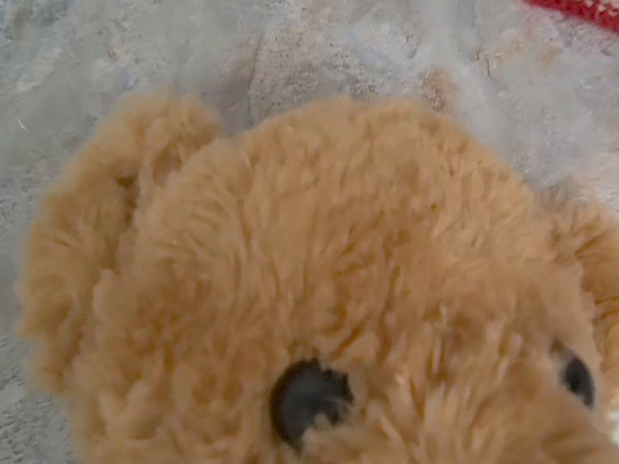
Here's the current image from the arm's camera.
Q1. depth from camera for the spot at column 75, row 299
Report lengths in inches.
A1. Roughly 5.3 inches from the viewpoint.

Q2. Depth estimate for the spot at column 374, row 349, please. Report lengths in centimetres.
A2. Estimated at 9.0 centimetres.

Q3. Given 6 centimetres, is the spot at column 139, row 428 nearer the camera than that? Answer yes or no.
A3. No

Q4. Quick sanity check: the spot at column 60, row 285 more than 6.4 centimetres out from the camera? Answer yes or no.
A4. Yes

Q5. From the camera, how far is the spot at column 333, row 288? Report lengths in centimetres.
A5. 9.7 centimetres from the camera.

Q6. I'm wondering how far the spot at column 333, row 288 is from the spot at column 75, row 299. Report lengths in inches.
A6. Just about 2.6 inches.

